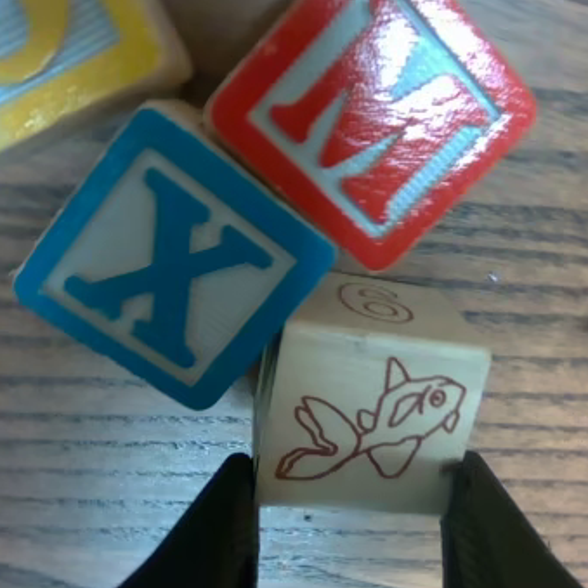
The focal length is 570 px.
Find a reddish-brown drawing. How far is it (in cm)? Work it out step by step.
Position in the image: (417, 411)
Edge pixels: (298, 420), (461, 416)
Apparent span = √((461 - 298)² + (420 - 416)²) = 163 px
Actual span ≈ 2.4 cm
Distance from the camera = focal length · actual span / apparent span = 570 · 2.4 / 163 = 8.4 cm
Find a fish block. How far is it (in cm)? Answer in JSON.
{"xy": [373, 370], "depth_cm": 7.9}
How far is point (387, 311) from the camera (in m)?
0.089
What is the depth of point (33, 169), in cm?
9.2
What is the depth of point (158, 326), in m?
0.072
